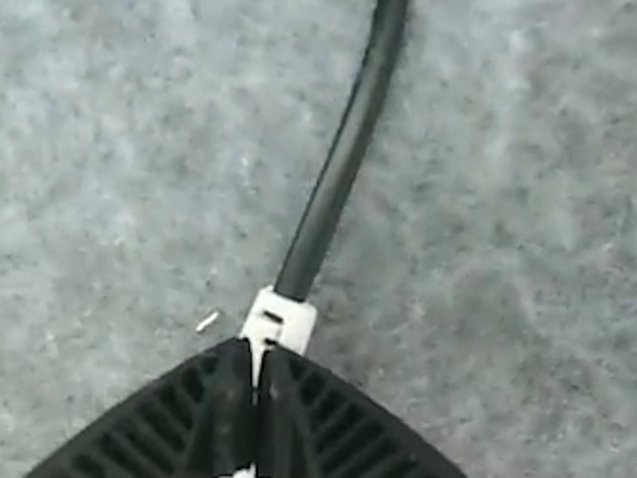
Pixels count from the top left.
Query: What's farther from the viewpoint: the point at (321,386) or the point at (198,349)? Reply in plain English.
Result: It's the point at (198,349).
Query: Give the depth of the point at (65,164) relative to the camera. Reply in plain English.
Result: Close to 135 mm.
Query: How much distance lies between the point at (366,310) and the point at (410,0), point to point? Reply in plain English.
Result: It comes to 49 mm.
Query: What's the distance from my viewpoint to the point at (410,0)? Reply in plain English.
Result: Its depth is about 132 mm.
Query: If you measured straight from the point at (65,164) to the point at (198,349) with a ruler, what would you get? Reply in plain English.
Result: 37 mm or so.
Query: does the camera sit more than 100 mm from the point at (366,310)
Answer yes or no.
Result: Yes
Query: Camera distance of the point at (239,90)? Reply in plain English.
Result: 134 mm or so.
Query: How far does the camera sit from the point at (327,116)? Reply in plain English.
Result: It's roughly 135 mm from the lens.
